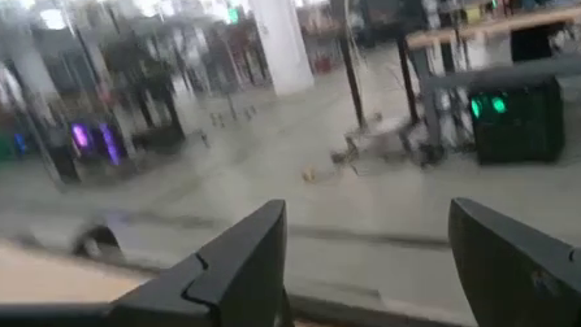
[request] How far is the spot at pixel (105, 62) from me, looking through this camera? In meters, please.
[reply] 4.87 m.
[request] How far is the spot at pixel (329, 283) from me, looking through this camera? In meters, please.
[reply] 1.87 m.
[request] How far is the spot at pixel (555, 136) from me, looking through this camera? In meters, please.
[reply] 2.25 m.
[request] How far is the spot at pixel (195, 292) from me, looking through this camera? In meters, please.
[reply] 0.06 m.
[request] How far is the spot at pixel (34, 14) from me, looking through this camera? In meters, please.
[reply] 4.88 m.
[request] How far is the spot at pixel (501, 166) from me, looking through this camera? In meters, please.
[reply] 2.42 m.
